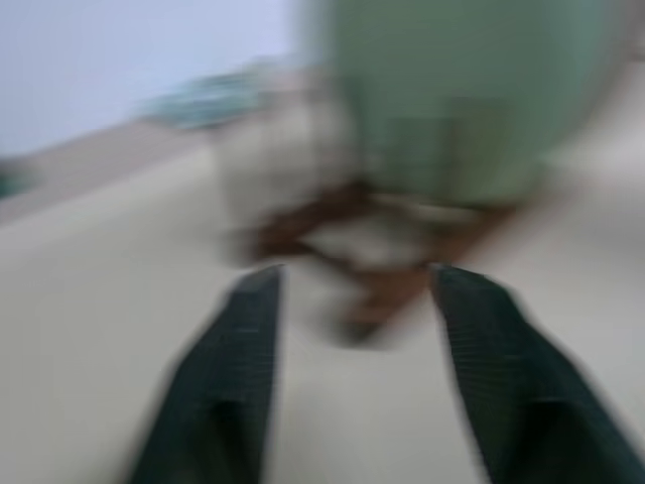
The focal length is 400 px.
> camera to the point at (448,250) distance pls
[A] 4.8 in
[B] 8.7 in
B
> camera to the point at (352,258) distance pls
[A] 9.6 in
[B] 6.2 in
A
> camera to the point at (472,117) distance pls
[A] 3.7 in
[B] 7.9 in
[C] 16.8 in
B
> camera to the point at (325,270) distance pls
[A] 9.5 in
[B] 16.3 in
A
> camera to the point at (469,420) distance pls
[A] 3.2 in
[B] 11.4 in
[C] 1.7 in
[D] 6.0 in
A
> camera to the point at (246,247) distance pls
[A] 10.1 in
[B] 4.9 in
A
